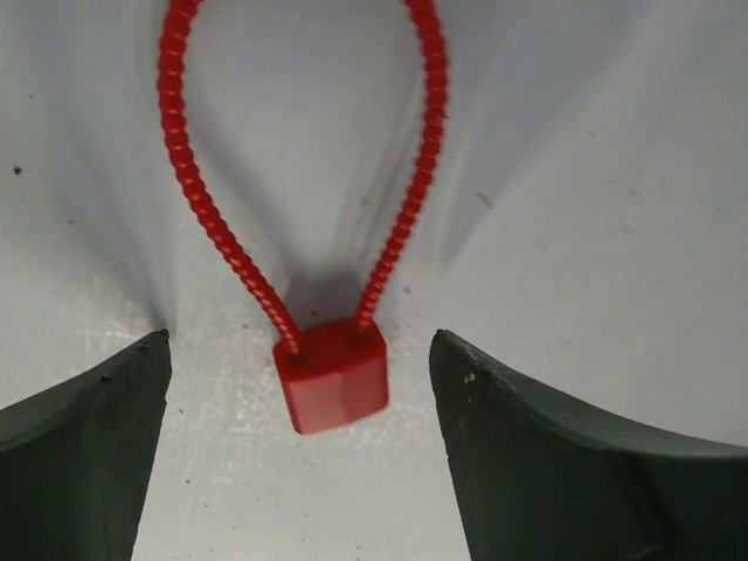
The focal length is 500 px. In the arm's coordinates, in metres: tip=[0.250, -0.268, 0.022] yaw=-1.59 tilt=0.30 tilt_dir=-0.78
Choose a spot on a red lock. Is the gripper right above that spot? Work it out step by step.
Red lock: pixel (332, 379)
Spot straight below the gripper: (298, 345)
Gap right in the picture ≈ 0.008 m
Gap up in the picture ≈ -0.007 m
Picture right, in the arm's axes = (cos(yaw), sin(yaw)) = (cos(-1.59), sin(-1.59)) = (-0.019, -1.000)
Picture up, in the arm's axes = (-sin(yaw), cos(yaw)) = (1.000, -0.019)
Move = gap right × picture right + gap up × picture up = 0.008 × (-0.019, -1.000) + (-0.007) × (1.000, -0.019) = (-0.007, -0.008) m
New position = tip + move = (0.250, -0.268) + (-0.007, -0.008) = (0.243, -0.276) m
Distance to move = √((-0.007)² + (-0.008)²) = 0.011 m
Lined up (within 0.02 m)? 0.011 < 0.02, so yes
